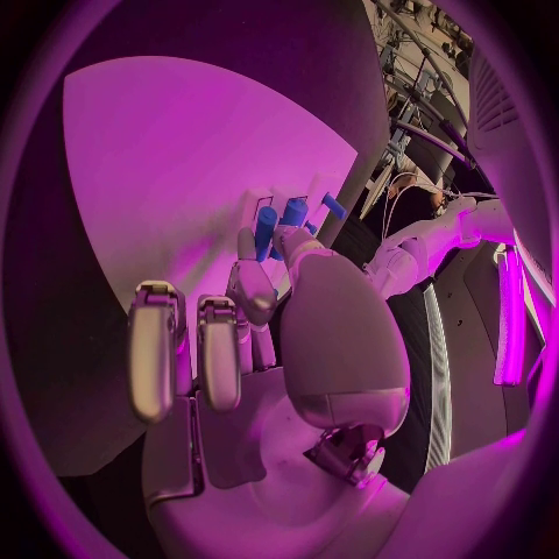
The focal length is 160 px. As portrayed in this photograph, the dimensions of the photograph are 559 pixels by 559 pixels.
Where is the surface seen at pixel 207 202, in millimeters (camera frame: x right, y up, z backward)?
(-46, 42, -97)

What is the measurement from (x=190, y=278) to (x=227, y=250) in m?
0.041

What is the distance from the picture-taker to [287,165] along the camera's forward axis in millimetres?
137

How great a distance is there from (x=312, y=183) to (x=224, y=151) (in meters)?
0.144

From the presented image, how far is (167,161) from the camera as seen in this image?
0.061m

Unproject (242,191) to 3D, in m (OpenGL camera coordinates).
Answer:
(-0.026, 0.056, -0.117)

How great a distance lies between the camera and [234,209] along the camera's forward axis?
0.122 metres

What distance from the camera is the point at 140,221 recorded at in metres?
0.066

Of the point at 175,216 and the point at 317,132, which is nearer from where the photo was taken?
the point at 175,216

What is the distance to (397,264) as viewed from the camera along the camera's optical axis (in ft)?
0.903

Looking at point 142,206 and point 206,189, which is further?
point 206,189

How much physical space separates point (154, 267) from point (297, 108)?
0.147 meters

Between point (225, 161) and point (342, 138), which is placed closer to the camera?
point (225, 161)

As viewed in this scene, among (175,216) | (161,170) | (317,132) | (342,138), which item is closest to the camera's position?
(161,170)

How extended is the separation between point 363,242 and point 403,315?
0.936 metres

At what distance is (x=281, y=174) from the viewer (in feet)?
0.454

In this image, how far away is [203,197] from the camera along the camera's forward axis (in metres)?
0.092

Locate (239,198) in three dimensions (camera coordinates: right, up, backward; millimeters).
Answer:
(-29, 52, -119)

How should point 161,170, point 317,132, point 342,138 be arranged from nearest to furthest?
point 161,170
point 317,132
point 342,138

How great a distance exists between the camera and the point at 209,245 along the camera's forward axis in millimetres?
122

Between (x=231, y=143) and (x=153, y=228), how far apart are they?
0.064 meters

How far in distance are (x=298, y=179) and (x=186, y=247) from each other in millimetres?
133

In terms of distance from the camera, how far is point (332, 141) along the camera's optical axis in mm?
167
